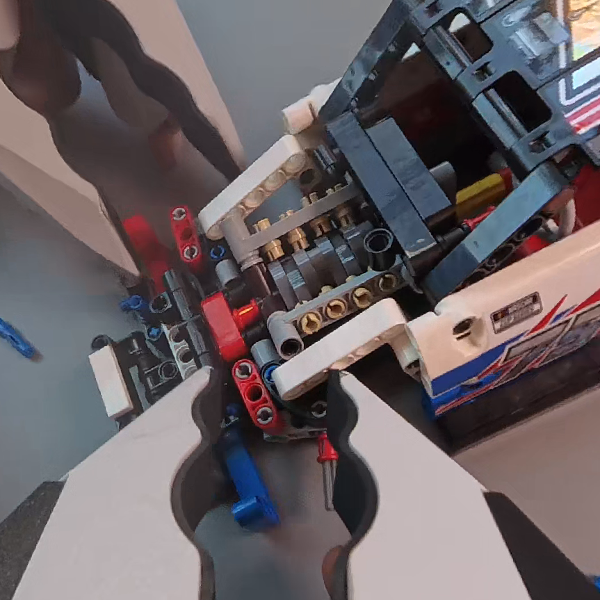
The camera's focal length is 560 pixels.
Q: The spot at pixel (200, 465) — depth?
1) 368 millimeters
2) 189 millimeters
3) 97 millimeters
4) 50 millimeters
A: 3) 97 millimeters
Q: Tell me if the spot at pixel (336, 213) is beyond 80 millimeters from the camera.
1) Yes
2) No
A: 1) Yes
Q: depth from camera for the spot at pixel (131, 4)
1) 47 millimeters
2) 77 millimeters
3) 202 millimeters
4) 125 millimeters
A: 3) 202 millimeters
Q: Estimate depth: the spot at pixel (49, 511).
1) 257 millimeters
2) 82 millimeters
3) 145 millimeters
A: 2) 82 millimeters
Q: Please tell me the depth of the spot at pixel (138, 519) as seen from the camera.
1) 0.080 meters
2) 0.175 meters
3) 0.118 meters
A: 1) 0.080 meters
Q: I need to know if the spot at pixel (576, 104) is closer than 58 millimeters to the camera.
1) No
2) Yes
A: 1) No
